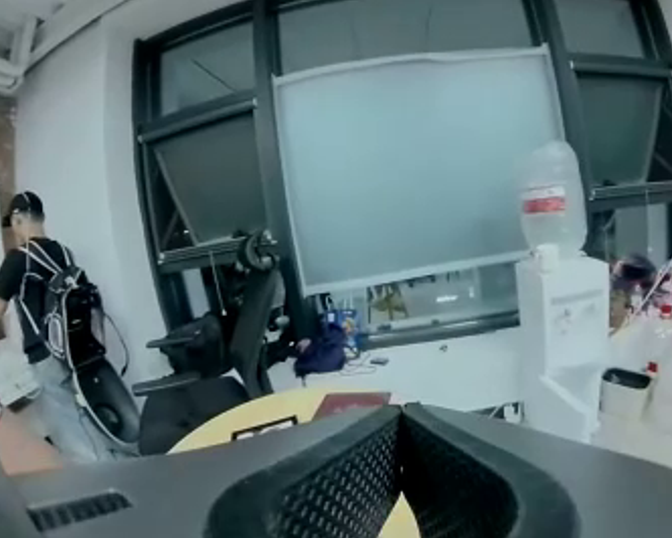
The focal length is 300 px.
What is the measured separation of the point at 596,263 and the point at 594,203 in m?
0.678

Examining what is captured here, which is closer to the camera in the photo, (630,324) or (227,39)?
(630,324)

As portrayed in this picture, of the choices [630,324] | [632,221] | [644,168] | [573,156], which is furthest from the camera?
[632,221]

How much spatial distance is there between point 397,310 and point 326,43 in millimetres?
1650

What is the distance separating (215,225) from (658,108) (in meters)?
2.988

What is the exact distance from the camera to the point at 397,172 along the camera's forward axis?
1572 mm

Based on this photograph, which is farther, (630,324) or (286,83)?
(286,83)

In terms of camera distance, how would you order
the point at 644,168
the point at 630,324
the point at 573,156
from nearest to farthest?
the point at 573,156, the point at 630,324, the point at 644,168

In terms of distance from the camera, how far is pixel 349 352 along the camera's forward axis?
1623 millimetres

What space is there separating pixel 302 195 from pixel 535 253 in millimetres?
1222

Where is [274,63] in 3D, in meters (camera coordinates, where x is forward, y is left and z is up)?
(1.580, 0.400, 1.155)

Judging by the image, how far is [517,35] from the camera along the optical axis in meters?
1.323

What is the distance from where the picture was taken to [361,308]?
1.711 meters

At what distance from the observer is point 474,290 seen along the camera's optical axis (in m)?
1.735

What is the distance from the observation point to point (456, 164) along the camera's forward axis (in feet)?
4.920

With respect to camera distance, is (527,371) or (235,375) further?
(235,375)

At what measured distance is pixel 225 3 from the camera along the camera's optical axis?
1.485 m

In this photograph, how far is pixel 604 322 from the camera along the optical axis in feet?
2.975

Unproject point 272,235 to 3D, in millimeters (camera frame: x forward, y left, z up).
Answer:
(1684, 346, 177)

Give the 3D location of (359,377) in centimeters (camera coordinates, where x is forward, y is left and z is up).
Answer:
(145.6, -10.0, -52.5)

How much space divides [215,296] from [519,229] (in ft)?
6.057

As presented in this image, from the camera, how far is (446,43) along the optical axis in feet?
4.693

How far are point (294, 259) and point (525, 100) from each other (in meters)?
1.581
